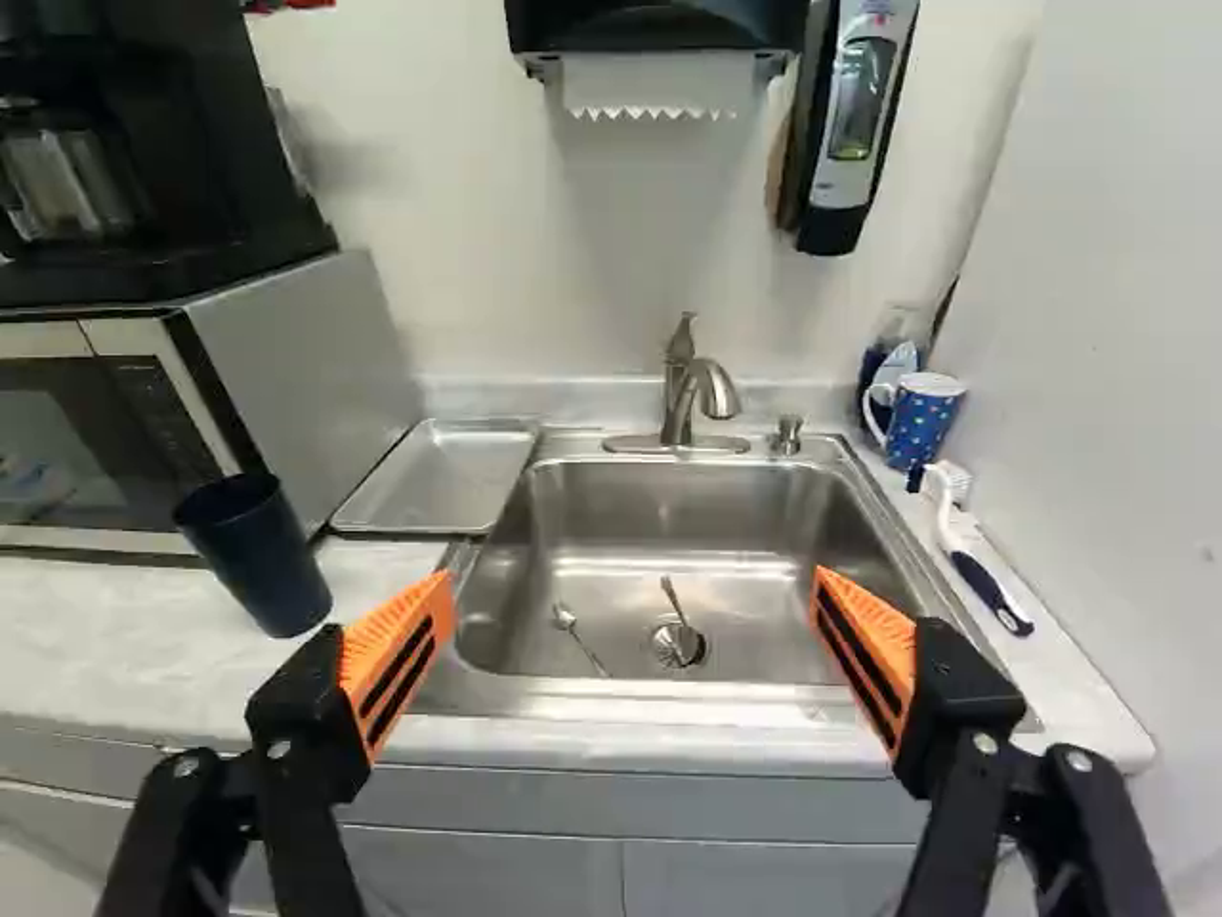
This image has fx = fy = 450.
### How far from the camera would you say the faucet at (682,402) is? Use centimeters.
68.8

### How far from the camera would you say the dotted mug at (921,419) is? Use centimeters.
64.0

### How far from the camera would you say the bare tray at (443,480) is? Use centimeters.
70.2

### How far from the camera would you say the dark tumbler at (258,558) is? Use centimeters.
41.1

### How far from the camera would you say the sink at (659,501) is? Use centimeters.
75.9

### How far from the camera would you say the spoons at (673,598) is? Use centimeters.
75.4

